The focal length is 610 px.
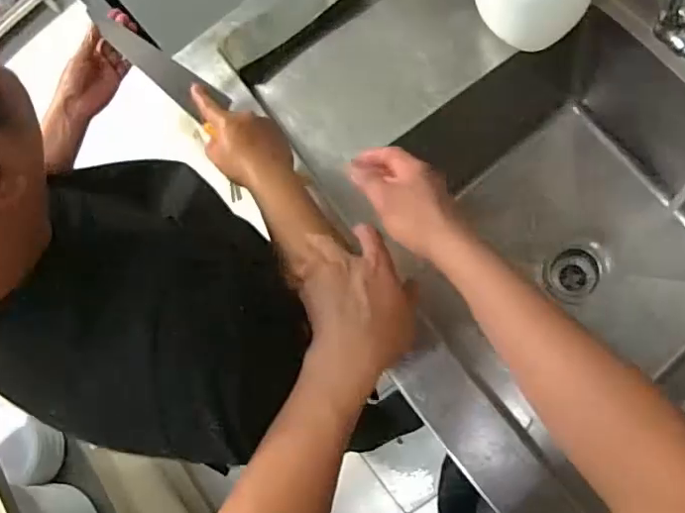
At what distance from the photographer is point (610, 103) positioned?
3.008 ft

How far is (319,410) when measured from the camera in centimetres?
41.9

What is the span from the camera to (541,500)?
59.6 cm

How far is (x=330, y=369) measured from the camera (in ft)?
1.43

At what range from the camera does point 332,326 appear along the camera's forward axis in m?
0.46

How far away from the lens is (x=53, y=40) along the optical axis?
1.82 m

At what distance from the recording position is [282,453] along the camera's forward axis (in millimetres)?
407

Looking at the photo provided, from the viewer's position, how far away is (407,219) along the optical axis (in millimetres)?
510

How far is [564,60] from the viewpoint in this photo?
0.94m
